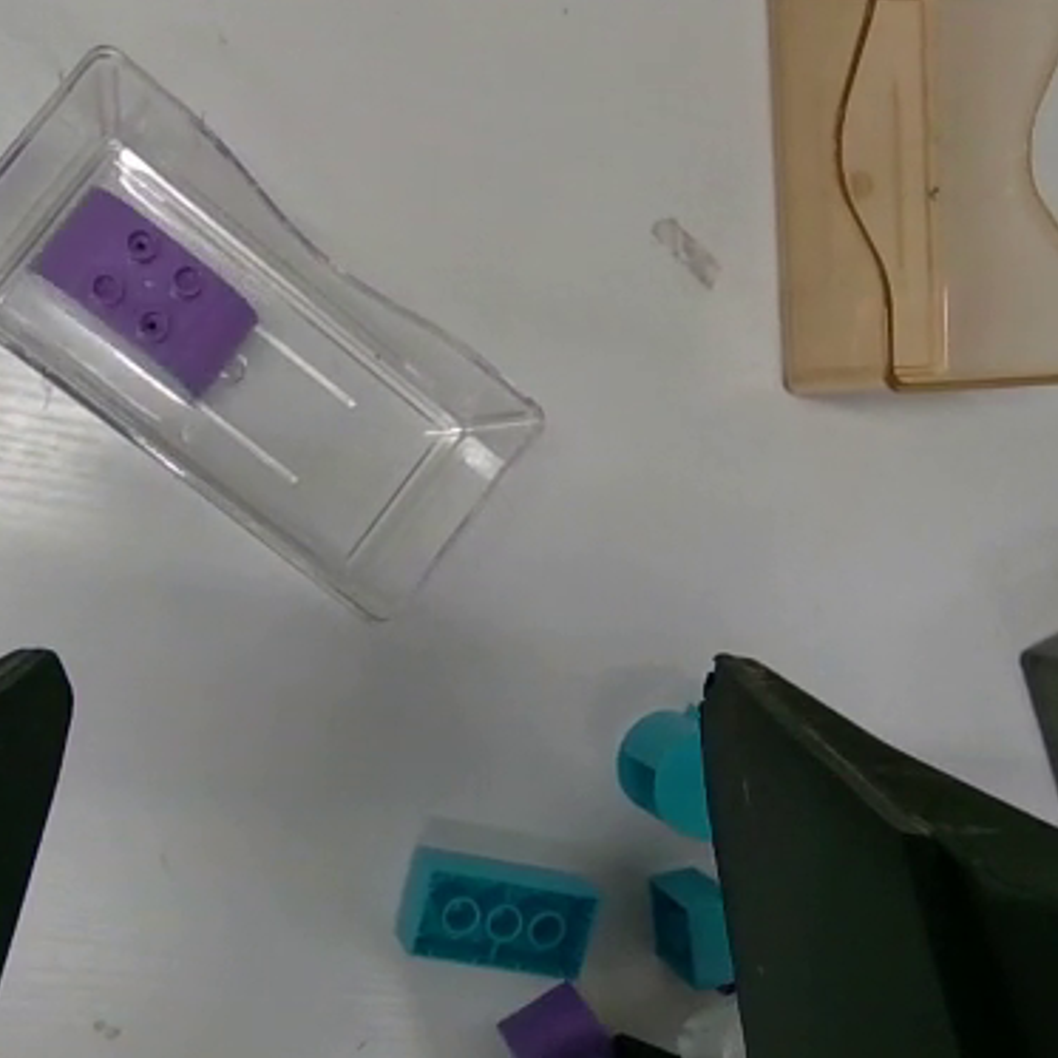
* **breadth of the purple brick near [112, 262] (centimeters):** 3
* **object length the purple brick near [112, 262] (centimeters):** 6
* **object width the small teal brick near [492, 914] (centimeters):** 4
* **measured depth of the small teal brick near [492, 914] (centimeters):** 38
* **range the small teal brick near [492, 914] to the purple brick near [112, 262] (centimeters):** 24
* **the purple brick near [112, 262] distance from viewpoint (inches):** 13
